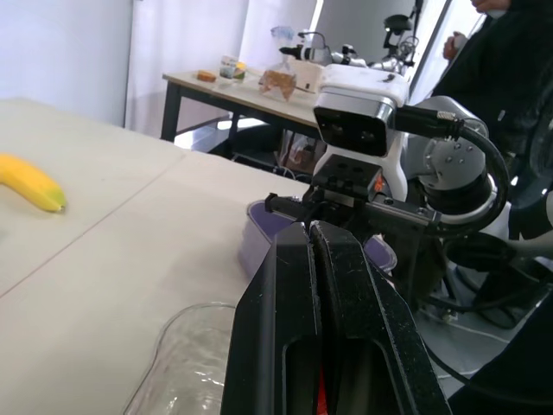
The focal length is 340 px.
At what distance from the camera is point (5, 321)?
277 millimetres

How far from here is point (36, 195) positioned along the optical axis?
40.8 centimetres

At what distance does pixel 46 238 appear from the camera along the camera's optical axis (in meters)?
0.37

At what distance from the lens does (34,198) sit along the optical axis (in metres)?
0.41

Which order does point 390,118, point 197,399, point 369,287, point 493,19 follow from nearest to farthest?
1. point 369,287
2. point 390,118
3. point 197,399
4. point 493,19

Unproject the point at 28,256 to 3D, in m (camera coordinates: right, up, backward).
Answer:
(-0.256, -0.049, -0.342)

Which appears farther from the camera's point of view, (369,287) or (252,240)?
(252,240)

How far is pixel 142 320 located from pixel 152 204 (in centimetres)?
21.1

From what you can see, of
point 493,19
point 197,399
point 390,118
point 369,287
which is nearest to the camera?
point 369,287

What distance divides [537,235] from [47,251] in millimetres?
504

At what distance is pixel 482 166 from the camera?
0.26 m

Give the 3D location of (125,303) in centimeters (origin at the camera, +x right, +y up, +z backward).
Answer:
(-14.8, -9.1, -32.4)

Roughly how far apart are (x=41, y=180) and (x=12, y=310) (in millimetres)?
196

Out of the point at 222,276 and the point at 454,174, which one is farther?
the point at 222,276

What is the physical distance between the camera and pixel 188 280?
1.222 ft

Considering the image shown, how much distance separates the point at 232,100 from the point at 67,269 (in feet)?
3.33

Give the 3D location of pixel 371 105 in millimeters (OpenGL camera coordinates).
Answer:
(47, 52, -174)

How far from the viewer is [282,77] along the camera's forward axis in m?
1.36

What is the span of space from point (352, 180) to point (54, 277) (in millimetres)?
303

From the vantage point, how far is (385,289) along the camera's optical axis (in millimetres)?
66

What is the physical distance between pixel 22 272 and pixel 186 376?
19.4 cm

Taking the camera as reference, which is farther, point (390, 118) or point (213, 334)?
point (213, 334)

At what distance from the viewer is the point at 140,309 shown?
1.054 ft
